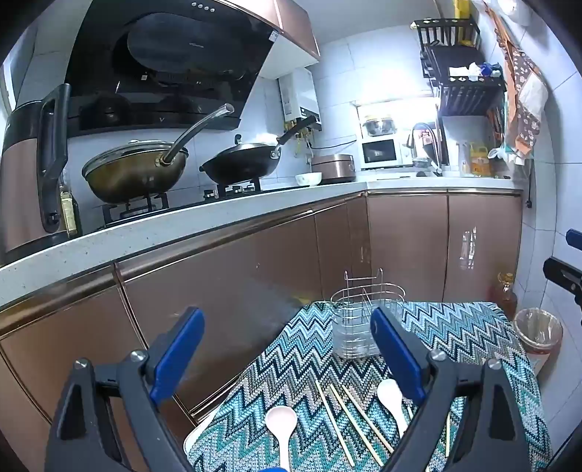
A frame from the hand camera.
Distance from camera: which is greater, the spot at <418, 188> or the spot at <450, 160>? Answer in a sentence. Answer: The spot at <450, 160> sits farther back.
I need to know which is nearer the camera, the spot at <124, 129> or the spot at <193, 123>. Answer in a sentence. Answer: The spot at <124, 129> is nearer.
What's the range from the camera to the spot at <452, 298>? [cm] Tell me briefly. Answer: Roughly 100.3 centimeters from the viewpoint.
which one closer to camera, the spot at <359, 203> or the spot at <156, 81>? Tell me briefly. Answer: The spot at <156, 81>.
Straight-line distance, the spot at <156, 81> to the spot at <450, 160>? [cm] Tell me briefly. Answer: About 178.2 centimeters, straight-line.
